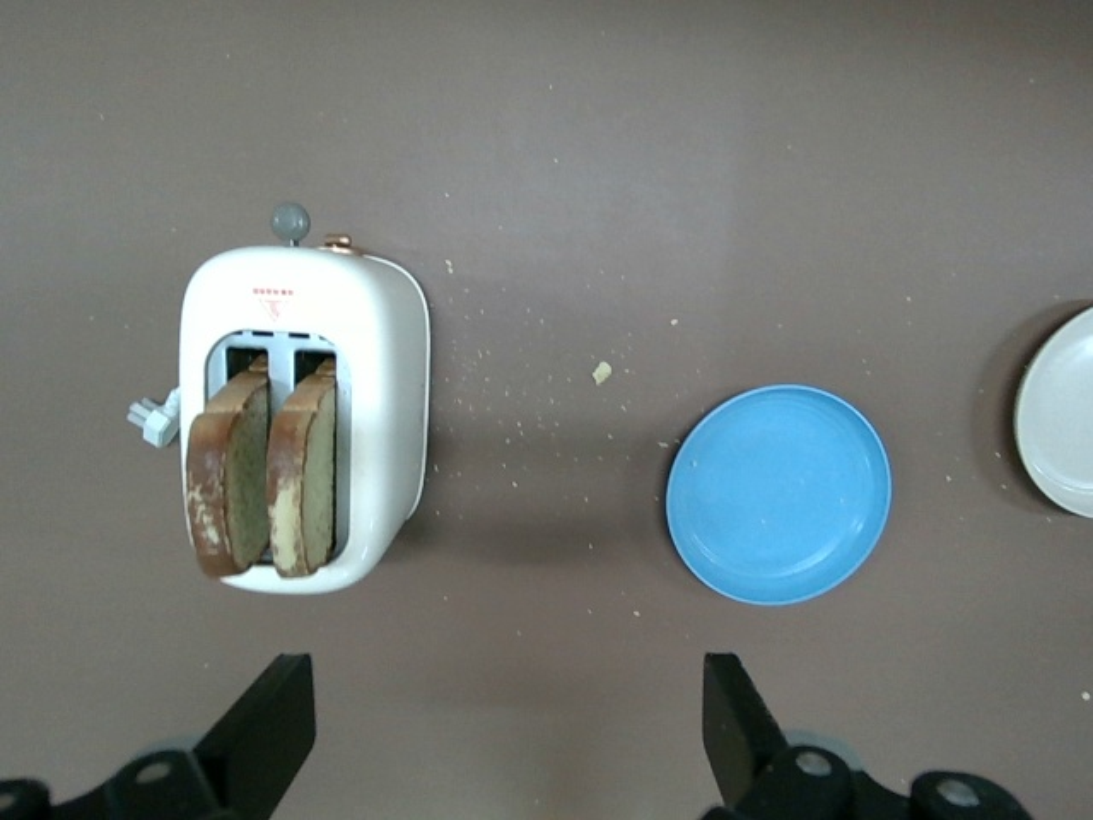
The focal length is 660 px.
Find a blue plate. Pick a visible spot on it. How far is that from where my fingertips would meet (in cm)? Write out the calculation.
Where the fingertips would meet: at (510, 667), depth ≈ 16.4 cm
Blue plate: at (779, 482), depth ≈ 58.8 cm
Ahead = object depth - fingertip depth = 58.8 - 16.4 = 42.4 cm
Right of the fingertips ≈ 21.3 cm
Down from the fingertips ≈ -0.4 cm
Distance = sqrt(ahead^2 + right^2 + down^2) = sqrt(42.4^2 + 21.3^2 + (-0.4)^2) = 47.5 cm
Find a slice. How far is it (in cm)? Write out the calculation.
Location: (226, 453)
Edge pixels: (225, 575), (227, 381)
Span in pixels = sqrt((227 - 225)^2 + (575 - 381)^2) = 194 px
True span ≈ 10.9 cm
Distance from the camera = focal length * true span / span in pixels = 660 * 10.9 / 194 = 37.1 cm
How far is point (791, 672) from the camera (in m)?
0.628
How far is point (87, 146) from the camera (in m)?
0.524
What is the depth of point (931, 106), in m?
0.542
